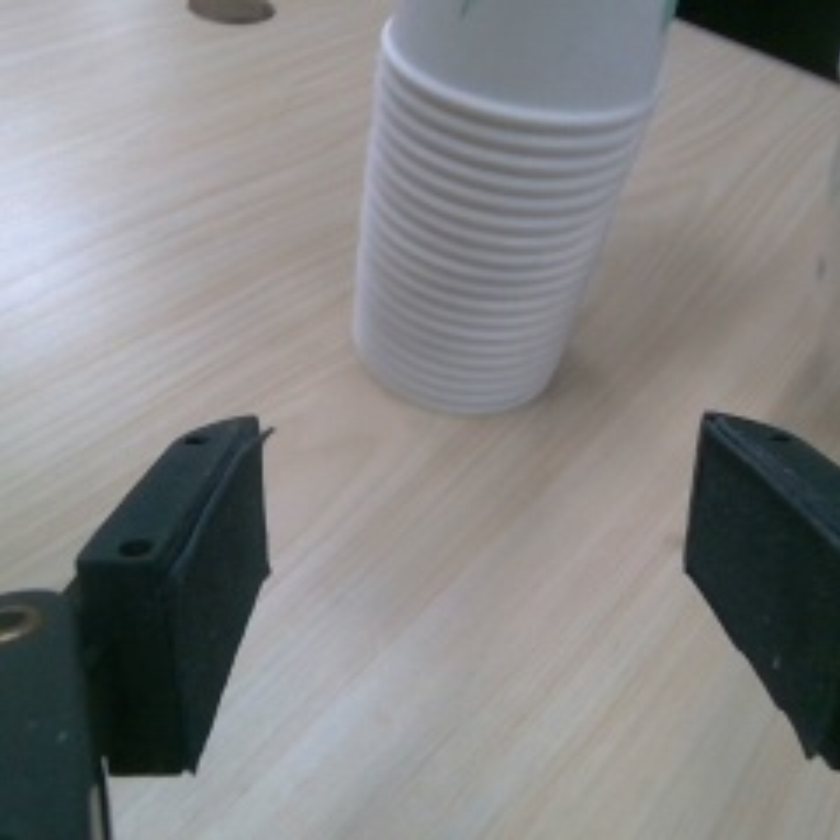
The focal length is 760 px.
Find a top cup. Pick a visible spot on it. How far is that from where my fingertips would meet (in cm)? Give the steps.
Where the fingertips would meet: at (475, 463), depth ≈ 11.2 cm
Top cup: at (544, 61), depth ≈ 16.1 cm
Ahead = object depth − fingertip depth = 16.1 − 11.2 = 4.9 cm
Right of the fingertips ≈ 1.9 cm
Down from the fingertips ≈ -8.3 cm
Straight-line distance = √(ahead² + right² + down²) = √(4.9² + 1.9² + (-8.3)²) = 9.8 cm
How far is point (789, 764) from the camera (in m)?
0.180
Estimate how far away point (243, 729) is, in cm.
17.1
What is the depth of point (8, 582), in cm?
18.6
